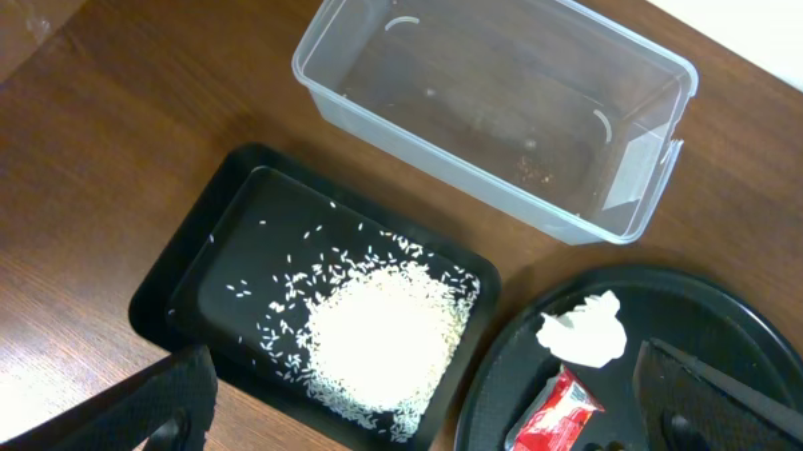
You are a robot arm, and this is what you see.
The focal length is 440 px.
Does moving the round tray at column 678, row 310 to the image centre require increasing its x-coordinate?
No.

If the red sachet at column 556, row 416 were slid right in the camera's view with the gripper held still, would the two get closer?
No.

